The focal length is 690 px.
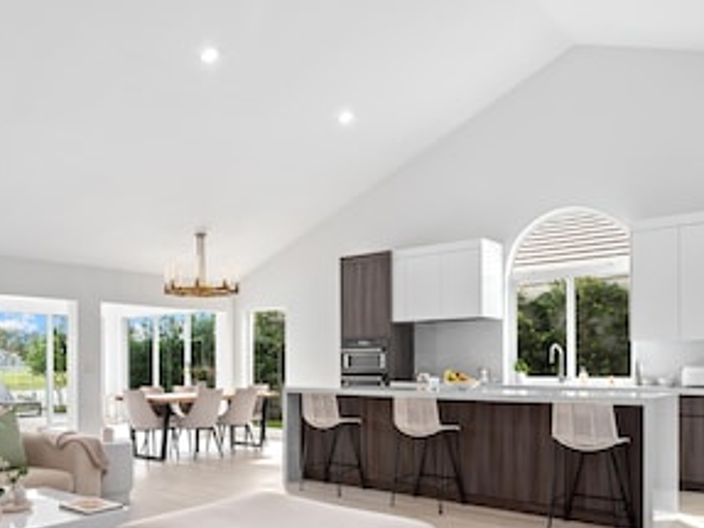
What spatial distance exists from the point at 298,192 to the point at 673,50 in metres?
3.94

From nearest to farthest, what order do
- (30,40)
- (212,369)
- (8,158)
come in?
1. (30,40)
2. (8,158)
3. (212,369)

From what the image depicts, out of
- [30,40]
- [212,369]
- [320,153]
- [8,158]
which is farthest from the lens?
[212,369]

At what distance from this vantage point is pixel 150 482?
20.0 ft

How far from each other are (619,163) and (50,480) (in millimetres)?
6173

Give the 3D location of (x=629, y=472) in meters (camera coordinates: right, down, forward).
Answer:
(1.79, 1.41, 4.82)

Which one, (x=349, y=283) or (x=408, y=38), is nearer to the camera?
(x=408, y=38)

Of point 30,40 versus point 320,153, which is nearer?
point 30,40

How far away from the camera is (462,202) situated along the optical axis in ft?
28.1

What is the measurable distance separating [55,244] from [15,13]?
3.69m

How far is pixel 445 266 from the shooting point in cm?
803

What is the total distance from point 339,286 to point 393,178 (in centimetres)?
150

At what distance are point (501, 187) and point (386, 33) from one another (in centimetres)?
258

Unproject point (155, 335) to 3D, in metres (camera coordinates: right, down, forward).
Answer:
(-3.22, 1.14, 10.73)

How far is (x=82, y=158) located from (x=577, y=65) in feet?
16.9

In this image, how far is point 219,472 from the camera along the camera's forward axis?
22.2ft

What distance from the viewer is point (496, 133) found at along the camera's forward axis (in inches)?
332

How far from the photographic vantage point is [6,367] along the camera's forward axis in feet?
28.6

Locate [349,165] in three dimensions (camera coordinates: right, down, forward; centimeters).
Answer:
(-11, -112, 855)

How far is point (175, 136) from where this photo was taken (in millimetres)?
6656

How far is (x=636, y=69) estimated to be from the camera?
7.66 metres

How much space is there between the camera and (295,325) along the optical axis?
9725 millimetres

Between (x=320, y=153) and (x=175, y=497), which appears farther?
(x=320, y=153)
